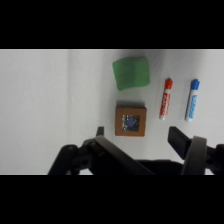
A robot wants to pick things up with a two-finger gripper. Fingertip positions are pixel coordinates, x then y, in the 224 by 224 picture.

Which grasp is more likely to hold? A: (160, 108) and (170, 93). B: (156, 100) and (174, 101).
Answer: B

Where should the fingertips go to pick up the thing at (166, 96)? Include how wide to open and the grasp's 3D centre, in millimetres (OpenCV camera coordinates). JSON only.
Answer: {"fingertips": [[158, 99], [172, 100]], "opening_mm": 44, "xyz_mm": [168, -43, 379]}

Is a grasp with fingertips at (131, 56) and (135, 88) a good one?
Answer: Yes

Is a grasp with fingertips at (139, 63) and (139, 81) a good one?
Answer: No

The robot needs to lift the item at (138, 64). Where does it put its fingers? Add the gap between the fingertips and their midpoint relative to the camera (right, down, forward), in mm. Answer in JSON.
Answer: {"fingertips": [[129, 56], [133, 88]], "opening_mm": 90, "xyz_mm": [57, -119, 355]}

